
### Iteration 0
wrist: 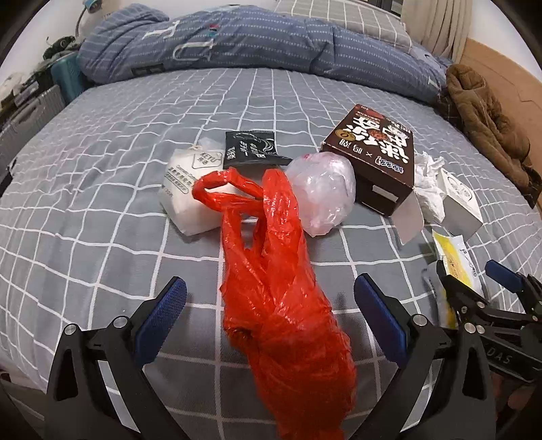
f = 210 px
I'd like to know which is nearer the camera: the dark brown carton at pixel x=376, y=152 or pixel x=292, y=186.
I'd say pixel x=292, y=186.
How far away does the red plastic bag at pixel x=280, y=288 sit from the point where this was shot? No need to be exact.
That's 8 cm.
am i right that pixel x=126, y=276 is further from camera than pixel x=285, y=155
No
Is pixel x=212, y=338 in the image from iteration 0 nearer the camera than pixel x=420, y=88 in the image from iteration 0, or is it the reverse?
Pixel x=212, y=338 in the image from iteration 0, I think.

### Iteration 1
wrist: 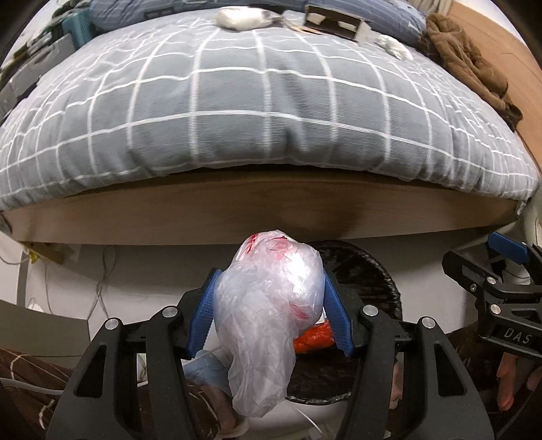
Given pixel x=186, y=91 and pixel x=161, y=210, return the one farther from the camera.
Pixel x=161, y=210 is the farther one.
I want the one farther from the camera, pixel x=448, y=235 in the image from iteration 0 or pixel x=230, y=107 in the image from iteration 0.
Pixel x=230, y=107 in the image from iteration 0 is further.

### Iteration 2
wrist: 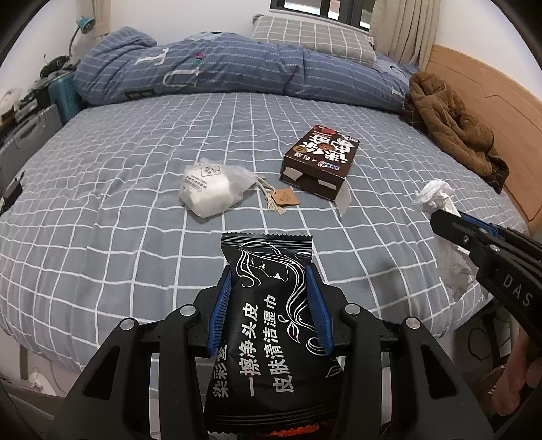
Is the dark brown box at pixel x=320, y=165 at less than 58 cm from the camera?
Yes
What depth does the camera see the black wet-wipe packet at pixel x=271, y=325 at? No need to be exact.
I'd say 8 cm.
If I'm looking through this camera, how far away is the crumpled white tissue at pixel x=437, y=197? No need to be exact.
11 cm or so.
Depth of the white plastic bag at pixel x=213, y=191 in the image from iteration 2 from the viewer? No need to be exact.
It's roughly 24 cm from the lens.
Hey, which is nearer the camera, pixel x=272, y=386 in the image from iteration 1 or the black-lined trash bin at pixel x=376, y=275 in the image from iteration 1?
Should be pixel x=272, y=386 in the image from iteration 1.
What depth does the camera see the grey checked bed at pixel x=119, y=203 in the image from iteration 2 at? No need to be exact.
Close to 24 cm.
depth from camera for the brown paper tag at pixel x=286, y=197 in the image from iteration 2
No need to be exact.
About 28 cm from the camera.
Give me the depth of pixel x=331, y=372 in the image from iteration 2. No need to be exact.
7 cm from the camera.
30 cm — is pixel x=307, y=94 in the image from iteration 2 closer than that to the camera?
No
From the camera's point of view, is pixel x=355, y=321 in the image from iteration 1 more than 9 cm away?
No
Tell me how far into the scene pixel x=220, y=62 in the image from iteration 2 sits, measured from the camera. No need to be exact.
Roughly 57 cm from the viewpoint.
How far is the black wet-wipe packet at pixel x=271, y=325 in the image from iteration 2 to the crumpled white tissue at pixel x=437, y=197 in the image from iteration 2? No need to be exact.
The distance is about 13 cm.
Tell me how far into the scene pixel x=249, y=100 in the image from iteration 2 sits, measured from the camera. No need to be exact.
It's about 62 cm away.
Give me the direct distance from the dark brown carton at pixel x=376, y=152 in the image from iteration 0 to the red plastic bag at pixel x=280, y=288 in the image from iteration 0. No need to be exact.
Roughly 16 cm.
